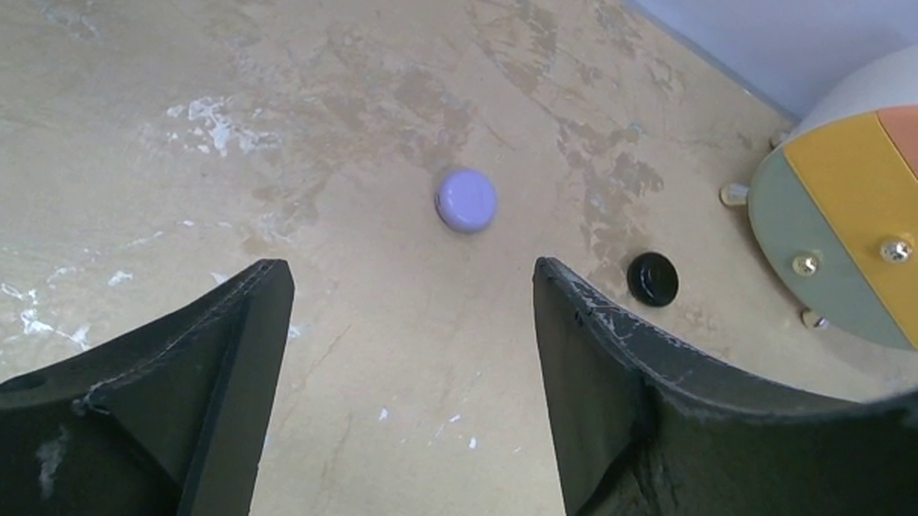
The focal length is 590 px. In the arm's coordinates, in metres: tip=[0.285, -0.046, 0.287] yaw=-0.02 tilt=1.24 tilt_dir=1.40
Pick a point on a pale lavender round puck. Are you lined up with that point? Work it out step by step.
Pale lavender round puck: at (465, 197)
Spot straight below the gripper: (249, 353)
Error right in the picture ~ 0.145 m
Error up in the picture ~ 0.120 m
Picture right, in the arm's axes = (cos(yaw), sin(yaw)) = (cos(-0.02), sin(-0.02)) = (1.000, -0.020)
Picture up, in the arm's axes = (-sin(yaw), cos(yaw)) = (0.020, 1.000)
Move = error right * picture right + error up * picture up = 0.145 * (1.000, -0.020) + 0.120 * (0.020, 1.000) = (0.147, 0.117) m
Goal = tip + move = (0.285, -0.046) + (0.147, 0.117) = (0.432, 0.071) m
Length of the move = sqrt(0.147**2 + 0.117**2) = 0.188 m
Lined up (within 0.02 m)? 0.188 >= 0.02, so no
